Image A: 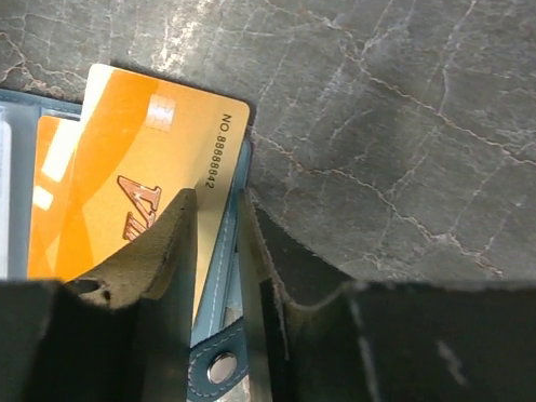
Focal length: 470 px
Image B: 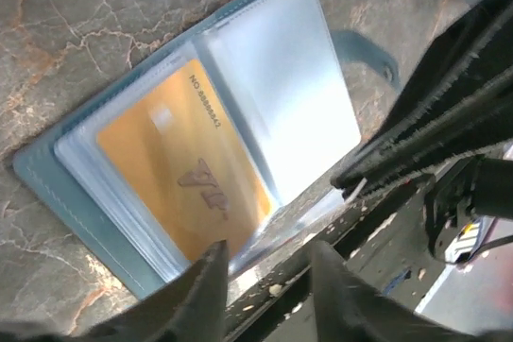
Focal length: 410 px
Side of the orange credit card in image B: left.
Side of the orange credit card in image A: left.
